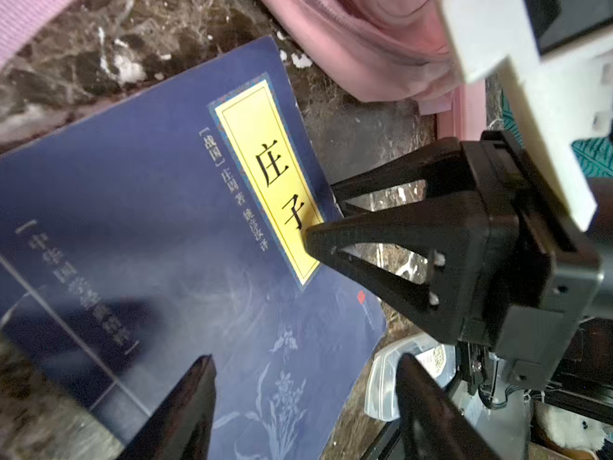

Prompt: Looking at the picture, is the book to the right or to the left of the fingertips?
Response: left

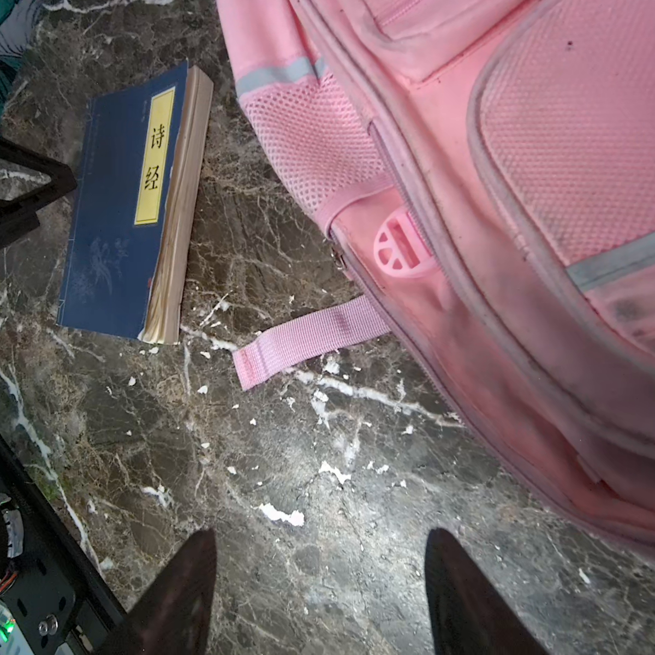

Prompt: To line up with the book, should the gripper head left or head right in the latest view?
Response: left

